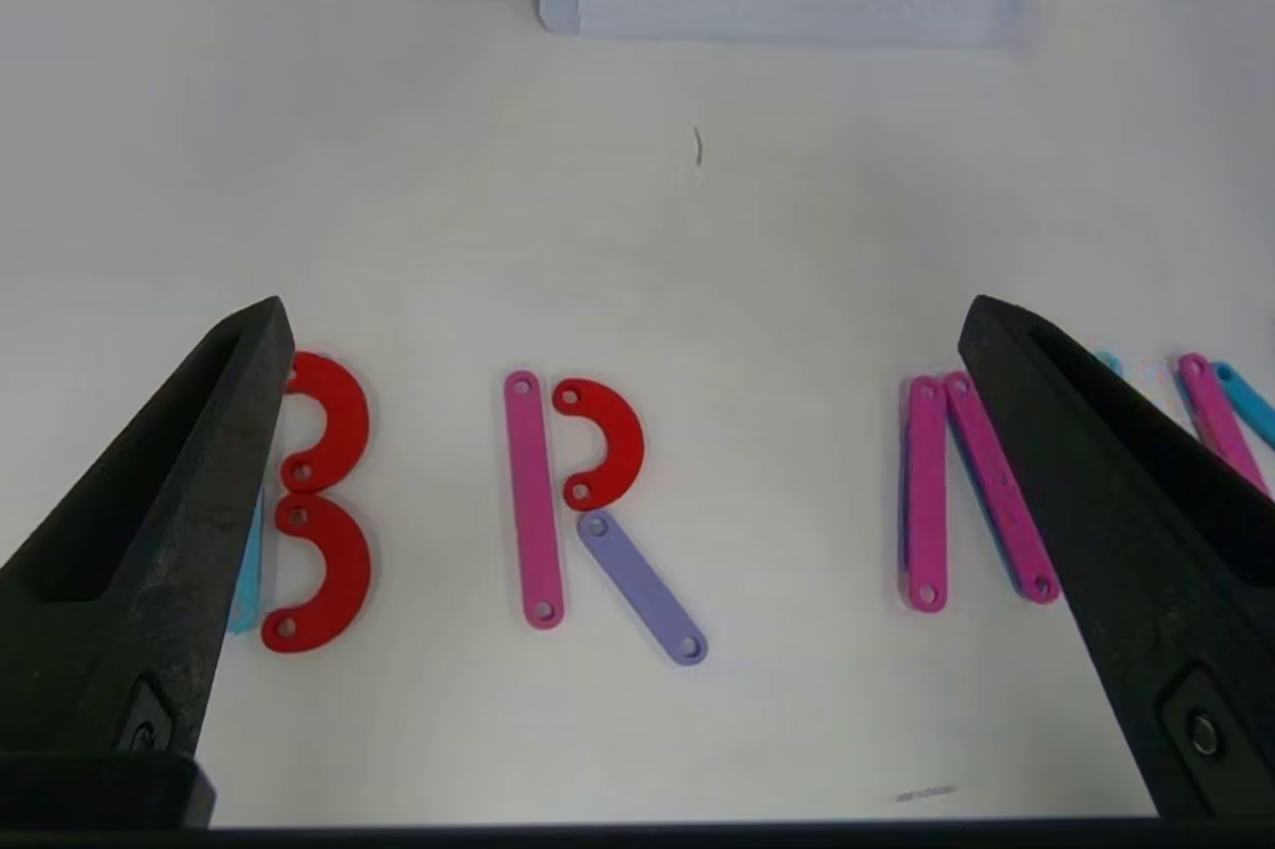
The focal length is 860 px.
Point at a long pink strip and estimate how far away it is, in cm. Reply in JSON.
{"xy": [525, 413], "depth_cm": 43.9}
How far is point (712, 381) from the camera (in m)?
0.47
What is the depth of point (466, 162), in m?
0.50
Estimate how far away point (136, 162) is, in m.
0.47
